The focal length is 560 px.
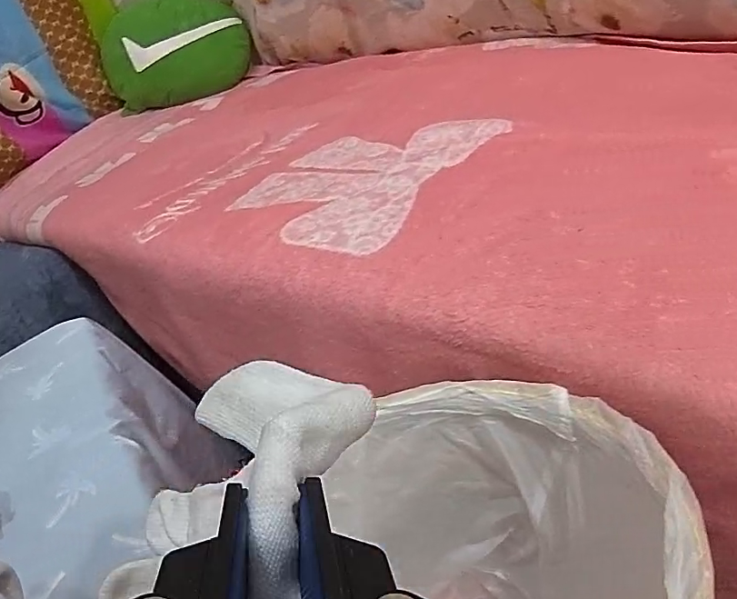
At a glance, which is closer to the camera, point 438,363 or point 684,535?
point 684,535

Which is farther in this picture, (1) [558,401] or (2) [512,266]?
(2) [512,266]

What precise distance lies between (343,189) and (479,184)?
0.129 m

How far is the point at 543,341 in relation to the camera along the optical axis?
31.4 cm

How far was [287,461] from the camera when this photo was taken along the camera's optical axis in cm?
12.3

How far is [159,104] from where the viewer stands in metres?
1.175

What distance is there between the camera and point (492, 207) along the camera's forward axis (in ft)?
1.424

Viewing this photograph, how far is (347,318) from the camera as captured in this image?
0.402 m

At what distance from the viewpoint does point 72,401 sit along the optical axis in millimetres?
432

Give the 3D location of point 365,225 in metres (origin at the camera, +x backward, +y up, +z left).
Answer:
(-0.453, 0.059, 0.001)

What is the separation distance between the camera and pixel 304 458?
12.8 cm

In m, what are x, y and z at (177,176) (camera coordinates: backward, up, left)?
(-0.720, 0.171, 0.251)

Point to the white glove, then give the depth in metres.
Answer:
(290,448), 0.126 metres

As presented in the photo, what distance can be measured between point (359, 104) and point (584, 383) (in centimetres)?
57.3

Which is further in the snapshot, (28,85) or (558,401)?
(28,85)

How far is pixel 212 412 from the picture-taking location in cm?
15.2

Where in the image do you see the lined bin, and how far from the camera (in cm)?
[617,484], 27.0 cm

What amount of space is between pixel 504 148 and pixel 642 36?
1.507 ft

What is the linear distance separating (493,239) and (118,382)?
33.9cm
